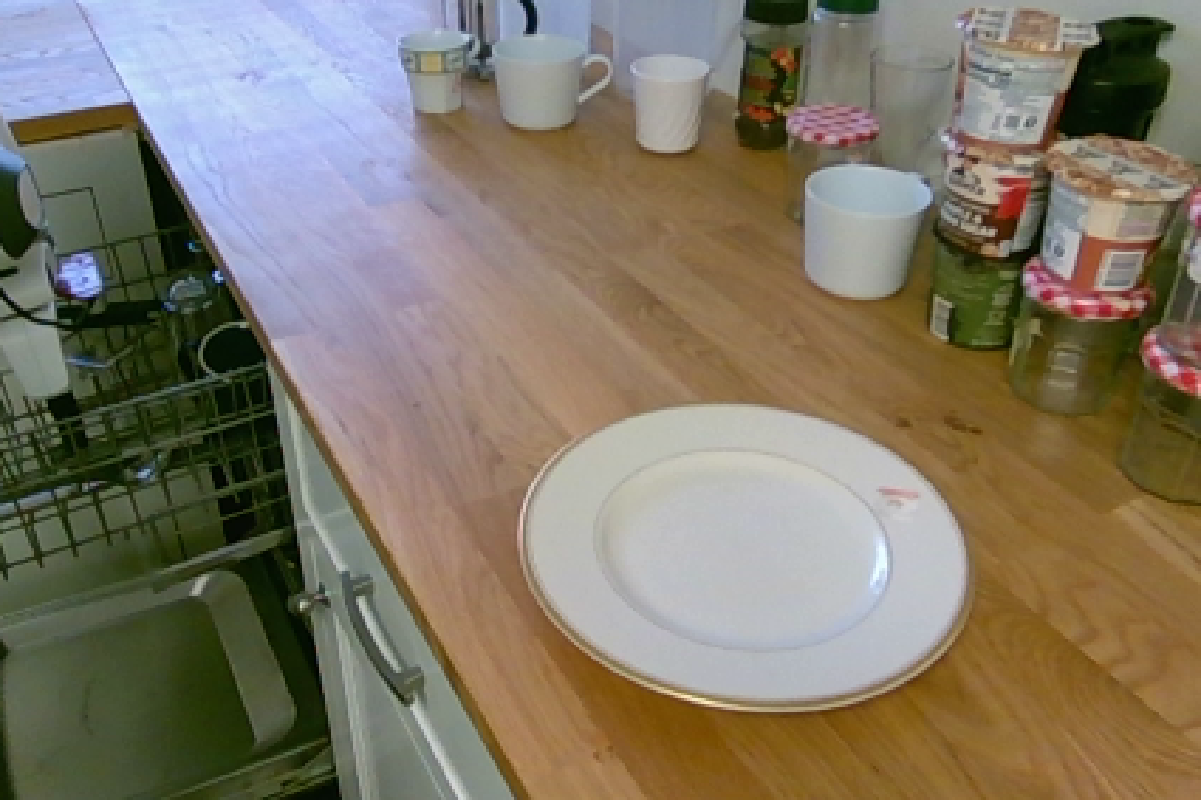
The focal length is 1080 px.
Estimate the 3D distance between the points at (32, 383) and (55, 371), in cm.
2.0
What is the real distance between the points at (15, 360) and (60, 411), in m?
0.12
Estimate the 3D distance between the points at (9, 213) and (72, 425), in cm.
27.5
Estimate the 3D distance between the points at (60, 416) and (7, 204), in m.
0.27
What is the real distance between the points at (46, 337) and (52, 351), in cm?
1.3
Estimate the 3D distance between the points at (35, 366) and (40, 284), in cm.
7.1
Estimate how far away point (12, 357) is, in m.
0.93
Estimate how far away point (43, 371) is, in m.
0.94
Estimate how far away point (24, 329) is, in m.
0.93
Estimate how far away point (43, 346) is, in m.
0.94
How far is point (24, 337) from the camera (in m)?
0.93
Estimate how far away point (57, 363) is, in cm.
94.5
